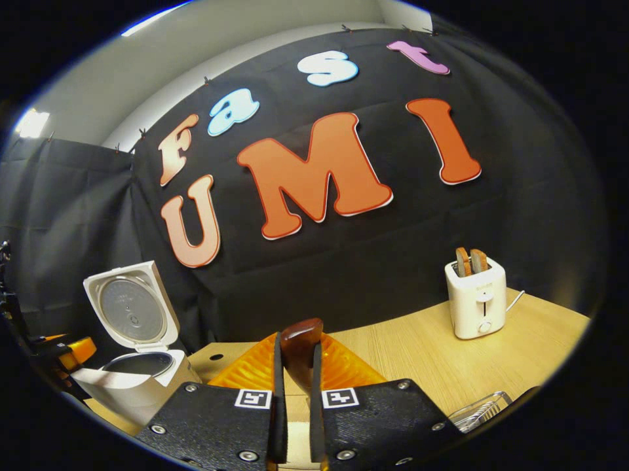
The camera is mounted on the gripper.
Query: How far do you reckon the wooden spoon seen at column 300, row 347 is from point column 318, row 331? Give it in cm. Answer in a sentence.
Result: The distance separating the wooden spoon seen at column 300, row 347 and point column 318, row 331 is roughly 1.5 centimetres.
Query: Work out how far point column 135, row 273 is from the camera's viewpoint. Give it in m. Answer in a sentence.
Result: The depth of point column 135, row 273 is 0.343 metres.
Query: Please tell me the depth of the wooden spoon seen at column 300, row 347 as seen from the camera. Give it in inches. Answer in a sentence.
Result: The wooden spoon seen at column 300, row 347 is at a depth of 4.3 inches.
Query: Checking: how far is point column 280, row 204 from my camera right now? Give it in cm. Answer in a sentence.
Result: The camera is separated from point column 280, row 204 by 56.2 centimetres.
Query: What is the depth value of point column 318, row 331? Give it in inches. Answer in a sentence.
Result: The range from the camera to point column 318, row 331 is 4.5 inches.
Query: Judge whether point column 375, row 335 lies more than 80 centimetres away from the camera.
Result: No.
